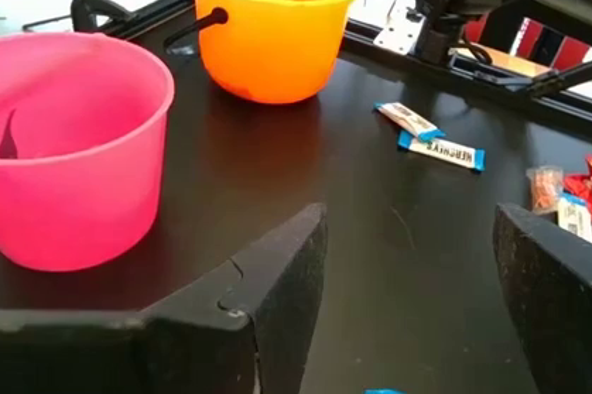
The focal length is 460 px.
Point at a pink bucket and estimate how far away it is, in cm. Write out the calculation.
Pixel: (33, 143)
Opposite edges: (36, 34), (36, 270)
Span in pixels = 270 - 34 = 236 px
Physical span: about 16.6 cm
Depth = focal length * physical span / span in pixels = 460 * 16.6 / 236 = 32.4 cm
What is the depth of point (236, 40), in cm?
44.1
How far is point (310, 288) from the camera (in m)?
0.088
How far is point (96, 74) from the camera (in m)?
0.351
